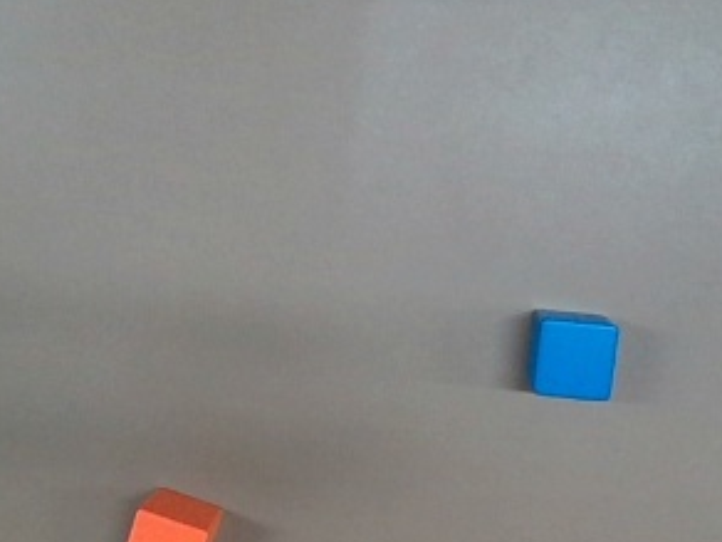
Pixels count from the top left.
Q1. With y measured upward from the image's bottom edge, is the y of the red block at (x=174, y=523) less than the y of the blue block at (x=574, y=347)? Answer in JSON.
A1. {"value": "yes"}

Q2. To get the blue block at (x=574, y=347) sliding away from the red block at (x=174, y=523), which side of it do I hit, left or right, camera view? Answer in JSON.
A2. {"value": "left"}

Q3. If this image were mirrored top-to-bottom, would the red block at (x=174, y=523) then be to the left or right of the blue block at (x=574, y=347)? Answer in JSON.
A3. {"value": "left"}

